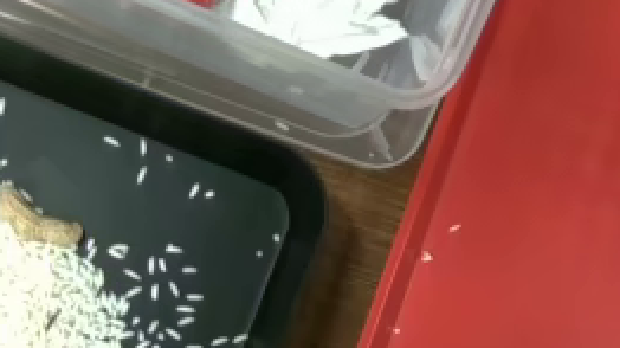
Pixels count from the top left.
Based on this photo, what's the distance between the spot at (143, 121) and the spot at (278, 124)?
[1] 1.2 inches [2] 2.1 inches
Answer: [2]
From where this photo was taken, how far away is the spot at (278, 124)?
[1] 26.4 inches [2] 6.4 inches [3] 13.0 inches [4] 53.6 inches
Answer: [3]
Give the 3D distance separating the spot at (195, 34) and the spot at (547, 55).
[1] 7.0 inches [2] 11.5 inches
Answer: [1]
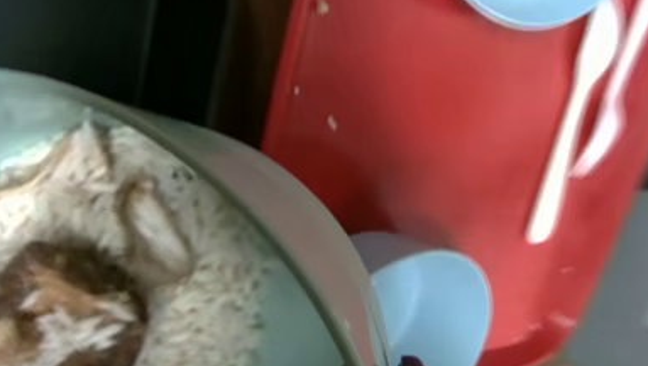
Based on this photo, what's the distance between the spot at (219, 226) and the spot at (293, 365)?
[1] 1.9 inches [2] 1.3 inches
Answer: [2]
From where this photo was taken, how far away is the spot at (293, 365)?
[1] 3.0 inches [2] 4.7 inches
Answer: [2]
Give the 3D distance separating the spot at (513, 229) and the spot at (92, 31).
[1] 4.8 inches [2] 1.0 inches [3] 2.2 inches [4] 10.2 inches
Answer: [4]
